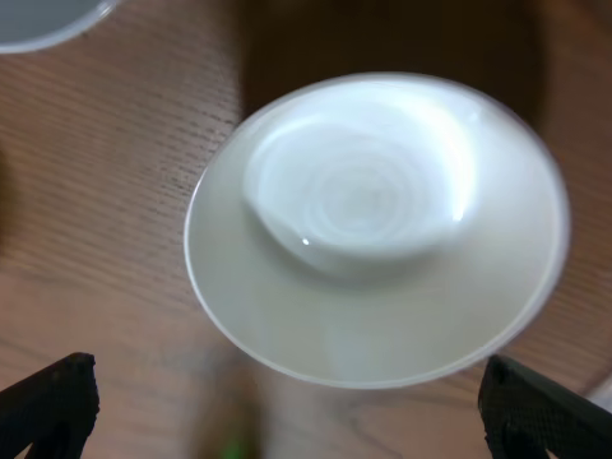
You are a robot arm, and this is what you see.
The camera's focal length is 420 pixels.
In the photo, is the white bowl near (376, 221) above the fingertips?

yes

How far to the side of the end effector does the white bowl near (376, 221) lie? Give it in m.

right by 0.041

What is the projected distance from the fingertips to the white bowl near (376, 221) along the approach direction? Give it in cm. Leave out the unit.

9.0

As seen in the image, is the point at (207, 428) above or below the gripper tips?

below

